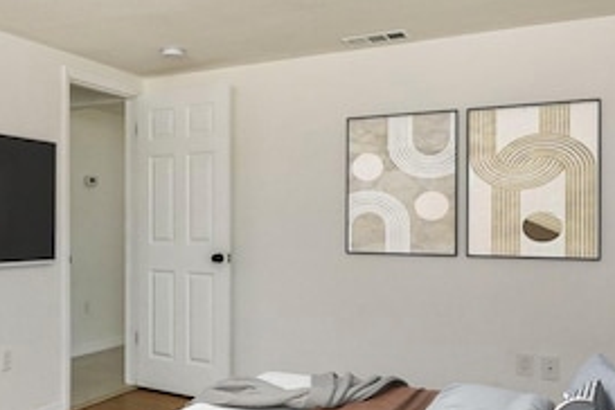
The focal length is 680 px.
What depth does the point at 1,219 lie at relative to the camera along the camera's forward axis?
3.59 meters

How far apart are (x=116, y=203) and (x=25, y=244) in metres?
2.80

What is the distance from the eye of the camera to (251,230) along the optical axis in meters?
4.72

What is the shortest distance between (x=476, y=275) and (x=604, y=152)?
94 centimetres

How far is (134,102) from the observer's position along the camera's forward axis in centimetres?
489

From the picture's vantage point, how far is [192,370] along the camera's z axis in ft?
15.3

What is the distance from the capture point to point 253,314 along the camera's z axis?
4.69m

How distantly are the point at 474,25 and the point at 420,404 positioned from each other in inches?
89.7

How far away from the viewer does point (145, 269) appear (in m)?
4.84

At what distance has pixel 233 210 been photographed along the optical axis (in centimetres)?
474

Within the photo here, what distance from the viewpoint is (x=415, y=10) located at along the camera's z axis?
3.69 m

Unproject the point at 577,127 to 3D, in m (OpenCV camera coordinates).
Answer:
(1.41, -0.41, 4.05)

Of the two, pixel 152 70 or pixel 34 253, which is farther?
pixel 152 70

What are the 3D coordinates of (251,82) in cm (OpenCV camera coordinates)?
(-41, -85, 474)

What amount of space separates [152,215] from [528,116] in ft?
8.16

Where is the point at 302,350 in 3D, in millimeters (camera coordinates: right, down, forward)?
(-54, 965, 4554)

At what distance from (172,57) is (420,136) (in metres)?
1.64

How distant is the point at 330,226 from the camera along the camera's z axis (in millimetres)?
4514

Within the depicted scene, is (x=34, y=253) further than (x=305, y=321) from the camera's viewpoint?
No

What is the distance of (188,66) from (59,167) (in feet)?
4.01
